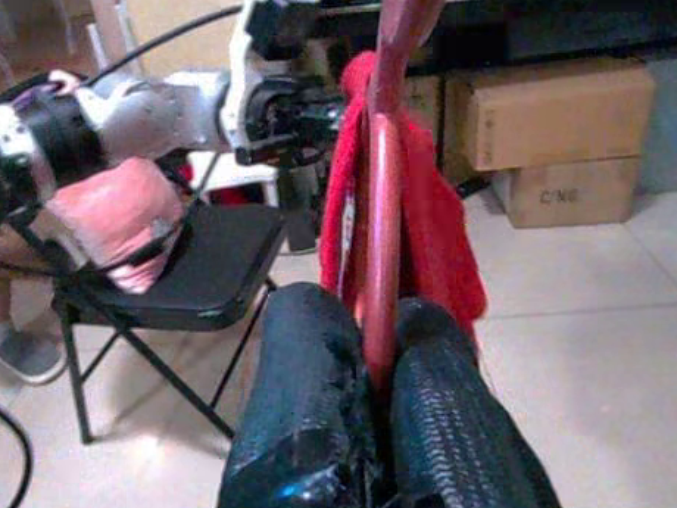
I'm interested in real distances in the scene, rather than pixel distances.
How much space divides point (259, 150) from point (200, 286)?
59.4cm

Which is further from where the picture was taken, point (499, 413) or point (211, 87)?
point (211, 87)

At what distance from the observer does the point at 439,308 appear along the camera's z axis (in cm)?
9.1

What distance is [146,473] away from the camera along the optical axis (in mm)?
1123

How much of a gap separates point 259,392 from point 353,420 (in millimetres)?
11

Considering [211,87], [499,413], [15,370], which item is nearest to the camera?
[499,413]

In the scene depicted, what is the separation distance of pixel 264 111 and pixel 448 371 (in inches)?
15.01

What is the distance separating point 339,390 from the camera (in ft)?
0.215

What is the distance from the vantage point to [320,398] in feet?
0.208

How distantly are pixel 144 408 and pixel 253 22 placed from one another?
1.052 m

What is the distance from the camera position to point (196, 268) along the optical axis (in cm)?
102.9

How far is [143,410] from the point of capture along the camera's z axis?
4.135ft

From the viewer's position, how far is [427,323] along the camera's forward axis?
0.083 meters

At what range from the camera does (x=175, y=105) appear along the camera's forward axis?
17.37 inches

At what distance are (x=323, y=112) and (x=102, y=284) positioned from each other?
703mm

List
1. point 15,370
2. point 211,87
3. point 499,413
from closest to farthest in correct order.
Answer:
point 499,413 < point 211,87 < point 15,370

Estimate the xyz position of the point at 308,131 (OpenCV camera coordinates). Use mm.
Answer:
(-22, -88, 428)

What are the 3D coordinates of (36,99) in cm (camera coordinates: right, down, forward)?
(-20.4, -10.4, 38.8)

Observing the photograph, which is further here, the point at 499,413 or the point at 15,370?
the point at 15,370

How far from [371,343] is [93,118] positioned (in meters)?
0.380

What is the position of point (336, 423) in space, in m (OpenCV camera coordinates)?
(0.000, 0.018, 0.062)

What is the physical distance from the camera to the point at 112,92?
40.9 centimetres
